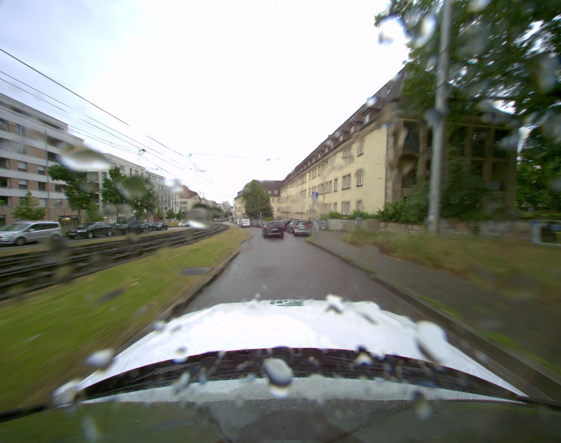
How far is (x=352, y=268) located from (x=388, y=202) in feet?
43.0

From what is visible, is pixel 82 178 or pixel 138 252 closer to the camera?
pixel 138 252

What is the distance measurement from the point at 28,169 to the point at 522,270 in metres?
57.7

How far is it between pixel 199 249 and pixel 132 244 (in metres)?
7.13

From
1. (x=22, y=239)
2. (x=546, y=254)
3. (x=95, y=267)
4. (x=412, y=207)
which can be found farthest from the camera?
(x=22, y=239)

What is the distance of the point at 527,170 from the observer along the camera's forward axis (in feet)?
145

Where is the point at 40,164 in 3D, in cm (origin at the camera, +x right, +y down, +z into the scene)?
(-4347, -988, 3735)

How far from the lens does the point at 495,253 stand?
16.9ft

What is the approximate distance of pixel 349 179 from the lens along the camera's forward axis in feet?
99.1

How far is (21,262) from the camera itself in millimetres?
8762

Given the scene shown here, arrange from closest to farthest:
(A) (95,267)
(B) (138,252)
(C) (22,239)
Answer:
(A) (95,267) → (B) (138,252) → (C) (22,239)

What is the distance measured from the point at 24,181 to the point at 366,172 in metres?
54.0

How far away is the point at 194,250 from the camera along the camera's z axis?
9342 millimetres

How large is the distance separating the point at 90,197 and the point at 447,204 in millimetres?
34758

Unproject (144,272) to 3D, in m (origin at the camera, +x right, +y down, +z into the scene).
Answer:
(-3.66, 1.35, 5.49)

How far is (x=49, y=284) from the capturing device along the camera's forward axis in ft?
15.4

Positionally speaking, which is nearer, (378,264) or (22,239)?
(378,264)

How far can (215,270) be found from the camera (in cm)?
613

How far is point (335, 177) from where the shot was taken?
1351 inches

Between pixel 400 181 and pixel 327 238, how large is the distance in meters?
11.7

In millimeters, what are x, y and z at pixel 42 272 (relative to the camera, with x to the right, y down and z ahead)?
(-7573, 1612, 6560)

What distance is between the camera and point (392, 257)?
699cm

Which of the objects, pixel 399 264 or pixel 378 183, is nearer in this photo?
pixel 399 264
